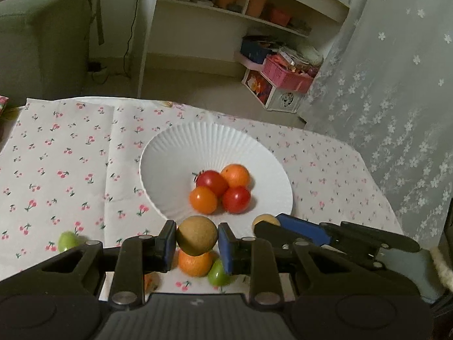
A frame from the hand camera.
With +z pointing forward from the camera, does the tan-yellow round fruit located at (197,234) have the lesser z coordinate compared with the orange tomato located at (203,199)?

yes

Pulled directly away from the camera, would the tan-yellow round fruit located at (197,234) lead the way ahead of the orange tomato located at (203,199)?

no

